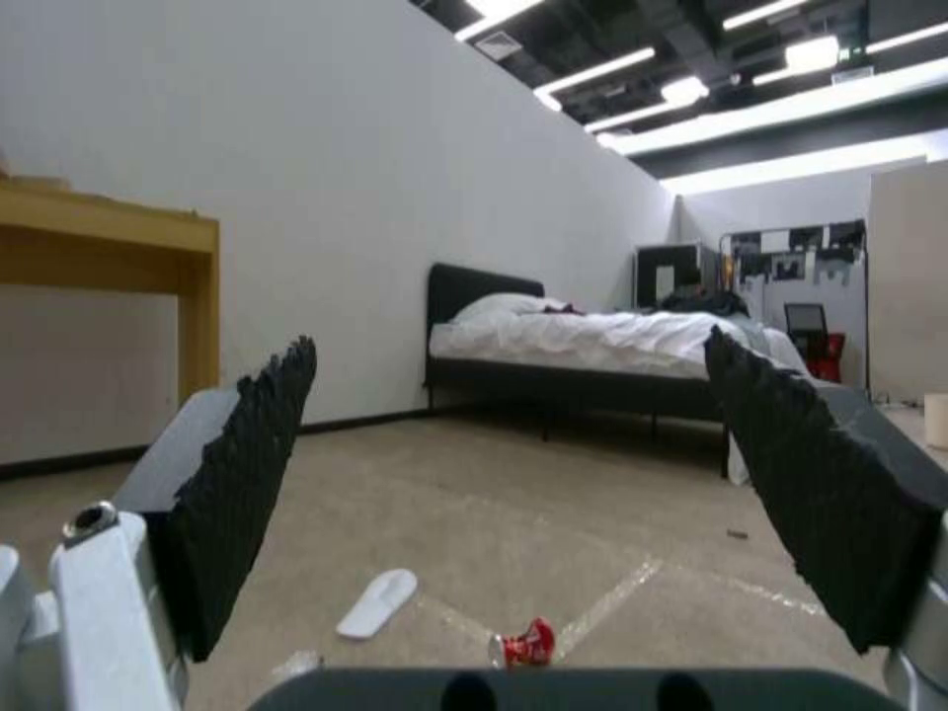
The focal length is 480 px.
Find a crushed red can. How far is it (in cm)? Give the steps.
Location: (534, 645)
Endpoints: (489, 645), (554, 640)
Apparent size = √((554 − 489)² + (645 − 640)²) = 65 px
Real size ≈ 12.4 cm
Depth = focal length × real size / apparent size = 480 × 12.4 / 65 = 91.6 cm
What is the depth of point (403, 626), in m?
0.991
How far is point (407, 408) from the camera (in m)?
3.204
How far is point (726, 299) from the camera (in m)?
2.596
